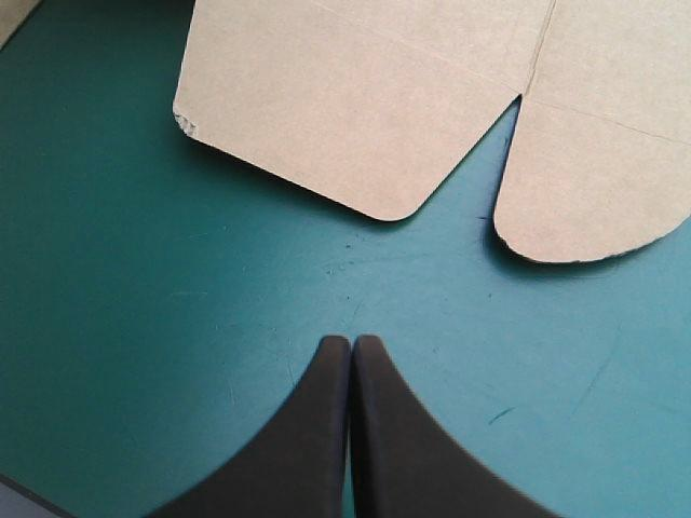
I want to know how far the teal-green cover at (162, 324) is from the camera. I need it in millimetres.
About 232mm.
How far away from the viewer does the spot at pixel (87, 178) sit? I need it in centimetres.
About 26.0cm.
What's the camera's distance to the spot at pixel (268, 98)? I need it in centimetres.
About 26.4cm.
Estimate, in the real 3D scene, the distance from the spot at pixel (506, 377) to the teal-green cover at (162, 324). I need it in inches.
About 5.8in.
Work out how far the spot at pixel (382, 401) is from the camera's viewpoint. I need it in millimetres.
About 89mm.
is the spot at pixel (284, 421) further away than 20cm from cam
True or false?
False.
